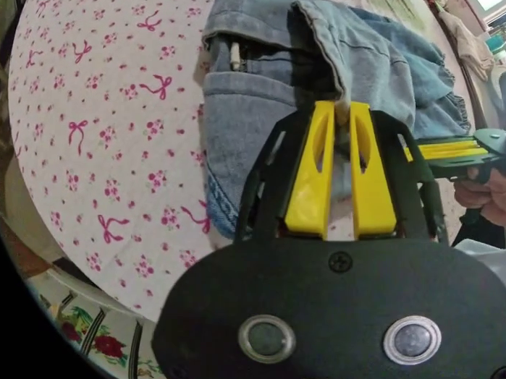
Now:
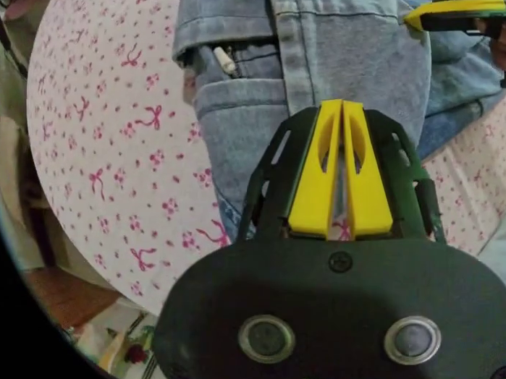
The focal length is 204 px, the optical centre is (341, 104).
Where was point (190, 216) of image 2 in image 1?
[177, 193]
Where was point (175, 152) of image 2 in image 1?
[176, 126]
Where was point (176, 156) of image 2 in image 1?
[176, 130]
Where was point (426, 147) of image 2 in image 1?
hidden
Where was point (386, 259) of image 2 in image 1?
on the gripper
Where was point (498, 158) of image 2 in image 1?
[448, 197]
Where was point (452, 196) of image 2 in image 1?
hidden
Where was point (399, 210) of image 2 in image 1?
on the gripper
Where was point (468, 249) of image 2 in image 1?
hidden
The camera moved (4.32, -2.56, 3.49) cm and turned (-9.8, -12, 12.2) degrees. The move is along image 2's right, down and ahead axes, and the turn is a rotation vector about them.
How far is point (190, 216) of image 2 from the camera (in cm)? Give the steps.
Same point in image 1: (177, 193)
Lens distortion: too large to triangulate
Depth by eye ≈ 14.0 cm
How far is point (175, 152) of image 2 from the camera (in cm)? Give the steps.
Same point in image 1: (176, 126)
Lens distortion: too large to triangulate
Depth by eye ≈ 15.4 cm
